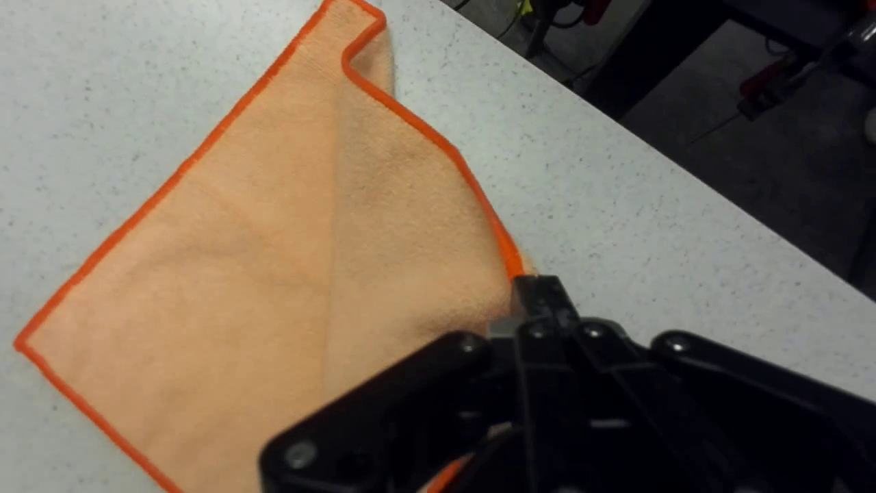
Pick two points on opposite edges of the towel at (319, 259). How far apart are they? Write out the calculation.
True span ≈ 23.7 cm
Endpoints: (134, 459), (437, 133)
Apparent span = sqrt((437 - 134)^2 + (459 - 133)^2) = 445 px
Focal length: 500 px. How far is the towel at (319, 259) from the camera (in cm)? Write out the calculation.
Distance from the camera = focal length * true span / apparent span = 500 * 23.7 / 445 = 26.6 cm
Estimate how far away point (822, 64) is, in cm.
42.7
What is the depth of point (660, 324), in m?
0.280
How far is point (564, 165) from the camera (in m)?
0.289
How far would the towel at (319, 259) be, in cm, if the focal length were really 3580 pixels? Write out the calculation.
Distance from the camera = focal length * true span / apparent span = 3580 * 23.7 / 445 = 190.7 cm
